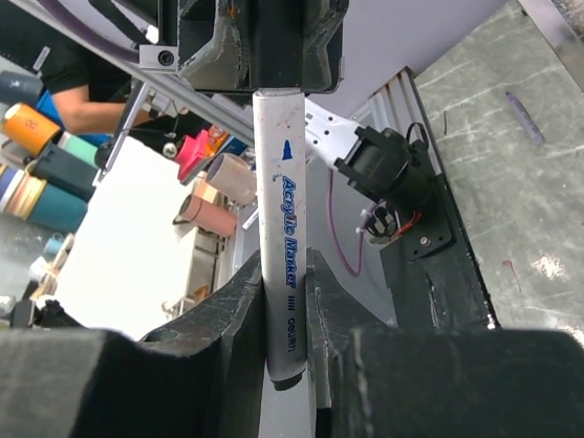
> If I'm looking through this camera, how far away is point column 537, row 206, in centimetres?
about 45.3 centimetres
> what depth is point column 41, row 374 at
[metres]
about 0.033 metres
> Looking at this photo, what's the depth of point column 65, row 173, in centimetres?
about 257.6 centimetres
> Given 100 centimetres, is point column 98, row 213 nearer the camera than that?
no
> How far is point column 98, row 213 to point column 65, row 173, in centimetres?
about 31.1 centimetres
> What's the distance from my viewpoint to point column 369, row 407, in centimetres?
about 3.1 centimetres
